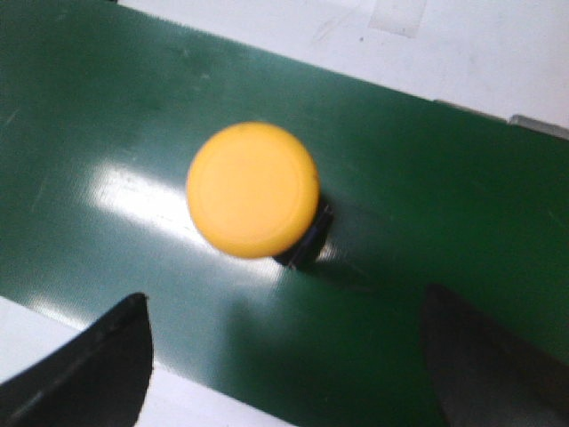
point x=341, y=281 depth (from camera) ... 189 mm
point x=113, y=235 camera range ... 202 mm
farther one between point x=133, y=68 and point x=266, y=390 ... point x=133, y=68
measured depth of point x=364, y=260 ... 189 mm
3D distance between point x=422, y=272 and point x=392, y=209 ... 29 mm
